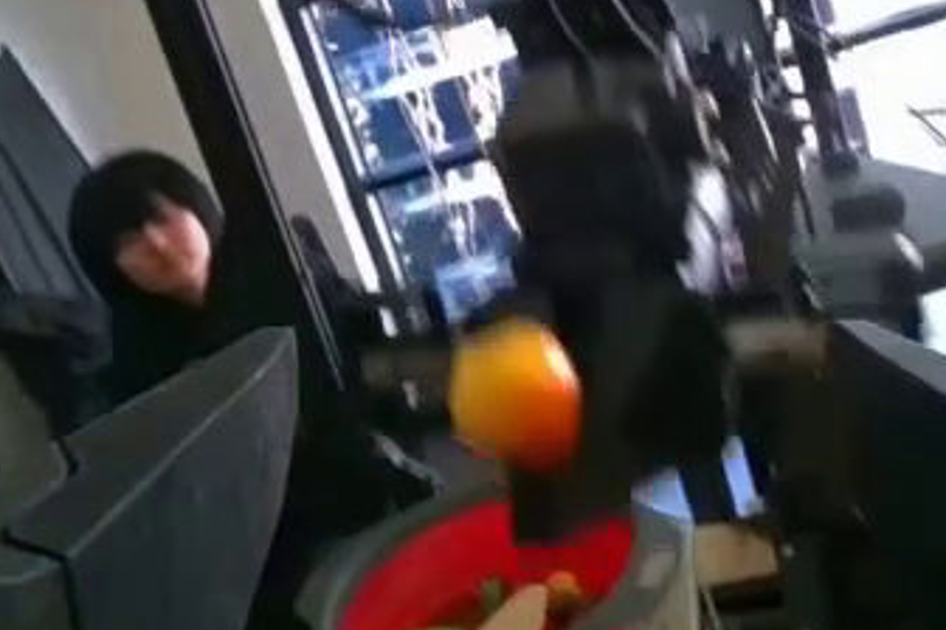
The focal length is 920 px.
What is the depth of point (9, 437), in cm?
266.5
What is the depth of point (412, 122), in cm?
376.5
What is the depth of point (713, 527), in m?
0.879
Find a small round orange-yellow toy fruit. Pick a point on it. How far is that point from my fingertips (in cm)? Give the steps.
Where the fingertips would meet: at (579, 354), depth ≈ 10.9 cm
Small round orange-yellow toy fruit: at (513, 383), depth ≈ 22.3 cm
Forward = object depth - fingertip depth = 22.3 - 10.9 = 11.4 cm
Right of the fingertips ≈ -0.5 cm
Down from the fingertips ≈ 2.6 cm
Straight-line distance = √(forward² + right² + down²) = √(11.4² + (-0.5)² + 2.6²) = 11.7 cm
